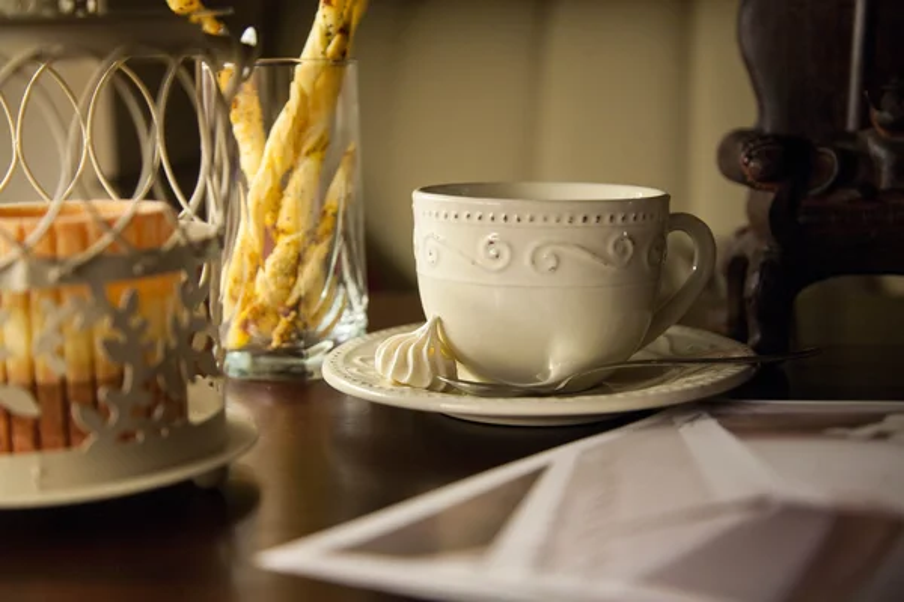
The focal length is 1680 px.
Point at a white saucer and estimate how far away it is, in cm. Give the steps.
Pixel: (562, 408)
Edges: (333, 387), (752, 375)
Apparent size = sqrt((752 - 333)^2 + (387 - 375)^2) = 419 px
Actual size ≈ 15.0 cm
Distance from the camera = focal length * actual size / apparent size = 1680 * 15.0 / 419 = 60.1 cm
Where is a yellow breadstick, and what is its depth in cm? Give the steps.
Pixel: (250, 166)
Edges: (229, 316), (247, 82)
Apparent size = sqrt((247 - 229)^2 + (316 - 82)^2) = 235 px
Actual size ≈ 9.5 cm
Distance from the camera = focal length * actual size / apparent size = 1680 * 9.5 / 235 = 67.9 cm
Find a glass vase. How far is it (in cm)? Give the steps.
Pixel: (296, 221)
Edges: (280, 378), (305, 62)
Apparent size = sqrt((305 - 280)^2 + (378 - 62)^2) = 317 px
Actual size ≈ 12.8 cm
Distance from the camera = focal length * actual size / apparent size = 1680 * 12.8 / 317 = 67.8 cm
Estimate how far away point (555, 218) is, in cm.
59.3
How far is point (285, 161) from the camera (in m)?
0.67
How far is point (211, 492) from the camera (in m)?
0.54
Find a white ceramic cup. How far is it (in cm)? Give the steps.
Pixel: (550, 273)
Edges: (418, 273), (710, 273)
Apparent size = 710 - 418 = 292 px
Actual size ≈ 10.5 cm
Distance from the camera = focal length * actual size / apparent size = 1680 * 10.5 / 292 = 60.4 cm
